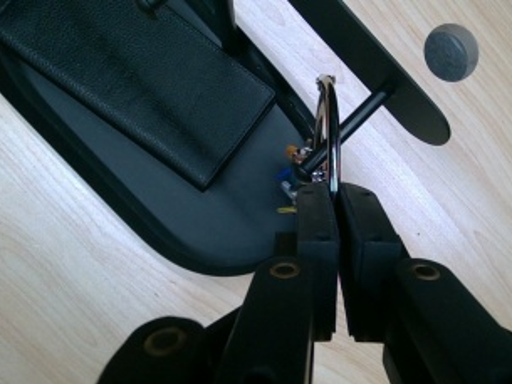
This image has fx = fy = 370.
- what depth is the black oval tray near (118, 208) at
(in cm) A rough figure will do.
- 28 centimetres
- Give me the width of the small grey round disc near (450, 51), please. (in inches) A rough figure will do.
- 2 inches
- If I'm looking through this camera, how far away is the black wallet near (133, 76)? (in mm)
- 282 millimetres
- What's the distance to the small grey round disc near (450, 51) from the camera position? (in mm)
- 313 millimetres
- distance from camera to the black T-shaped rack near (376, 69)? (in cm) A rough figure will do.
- 12 centimetres
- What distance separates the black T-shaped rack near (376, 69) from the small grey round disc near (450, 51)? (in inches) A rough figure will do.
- 9 inches
